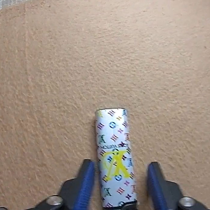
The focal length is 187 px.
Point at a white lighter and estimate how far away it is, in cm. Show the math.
Position in the image: (114, 140)
Edges: (98, 170), (133, 166)
Size in the image = √((133 − 98)² + (170 − 166)²) = 35 px
Actual size ≈ 2.4 cm
Distance from the camera = focal length × actual size / size in the image = 187 × 2.4 / 35 = 12.8 cm
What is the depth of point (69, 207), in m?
0.07
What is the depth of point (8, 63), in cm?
15.0
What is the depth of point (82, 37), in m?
0.17
